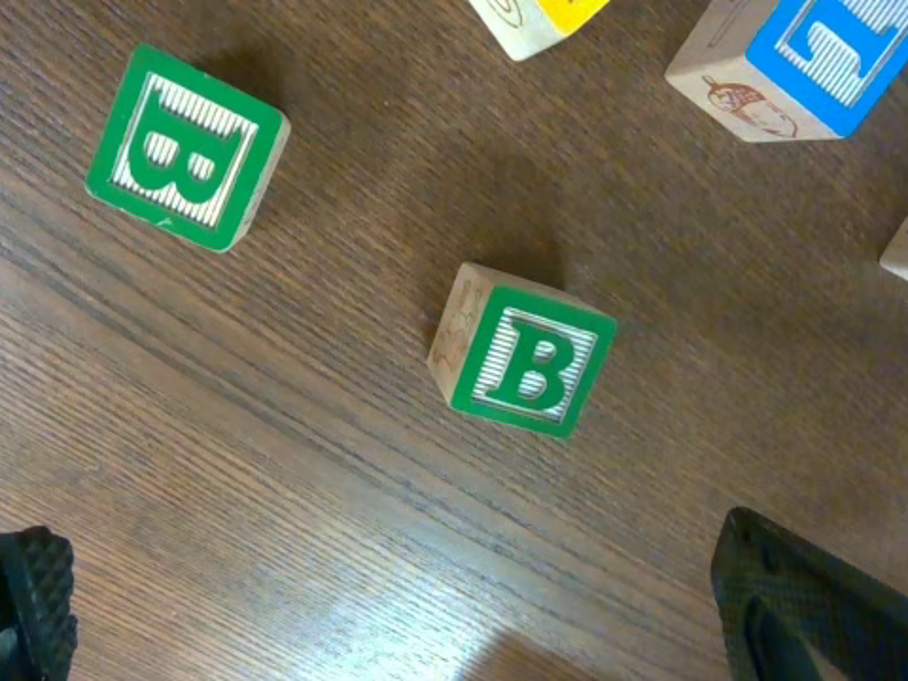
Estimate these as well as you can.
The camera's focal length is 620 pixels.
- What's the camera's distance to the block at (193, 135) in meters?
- ~0.117 meters.
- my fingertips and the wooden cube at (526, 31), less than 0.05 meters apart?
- No.
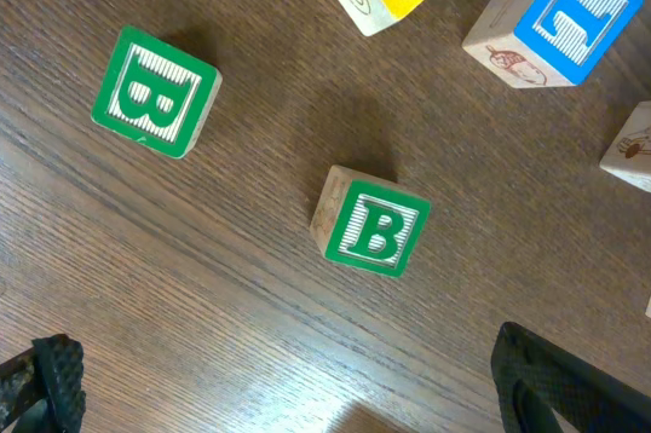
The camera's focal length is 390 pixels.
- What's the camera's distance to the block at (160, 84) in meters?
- ~0.117 meters.
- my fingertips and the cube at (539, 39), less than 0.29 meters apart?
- Yes.
